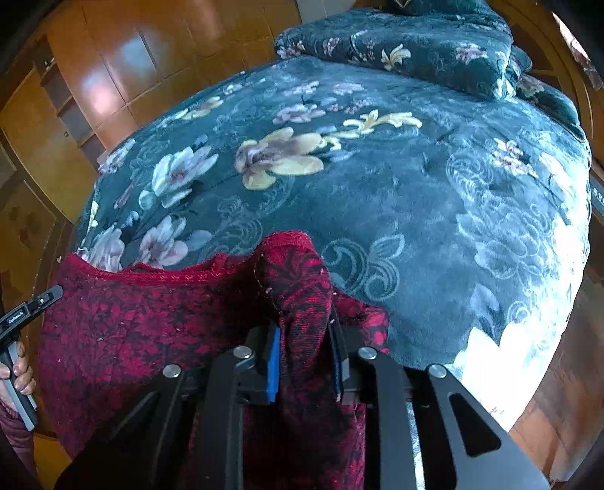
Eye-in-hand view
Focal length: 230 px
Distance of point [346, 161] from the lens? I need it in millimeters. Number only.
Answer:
298
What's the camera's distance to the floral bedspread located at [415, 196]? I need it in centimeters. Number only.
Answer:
23.9
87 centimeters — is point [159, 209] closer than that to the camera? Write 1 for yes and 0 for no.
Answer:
1
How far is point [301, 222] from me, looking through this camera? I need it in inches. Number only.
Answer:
9.9
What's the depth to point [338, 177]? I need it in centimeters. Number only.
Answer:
28.1
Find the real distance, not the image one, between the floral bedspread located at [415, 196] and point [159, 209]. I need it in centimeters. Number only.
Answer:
40.0
